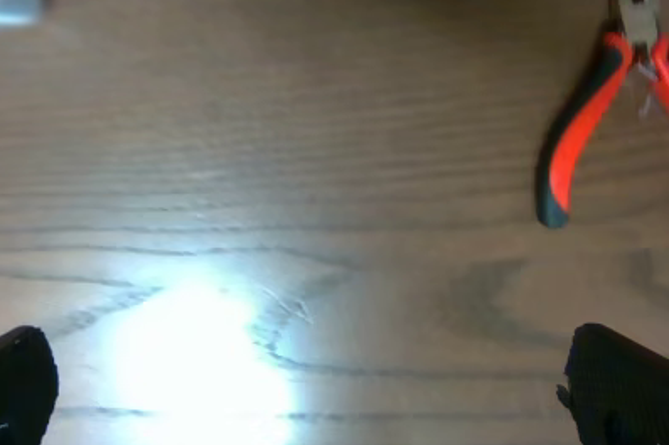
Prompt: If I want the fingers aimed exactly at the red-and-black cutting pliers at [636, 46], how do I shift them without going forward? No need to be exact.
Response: right 13 centimeters and up 3 centimeters

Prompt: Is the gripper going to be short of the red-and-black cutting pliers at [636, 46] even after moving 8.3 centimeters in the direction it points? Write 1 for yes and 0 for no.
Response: 1

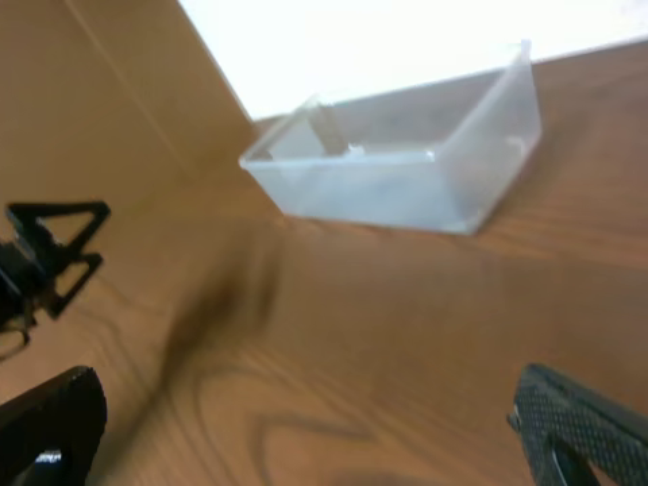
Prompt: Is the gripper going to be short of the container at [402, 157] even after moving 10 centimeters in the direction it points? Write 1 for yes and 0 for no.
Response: 1

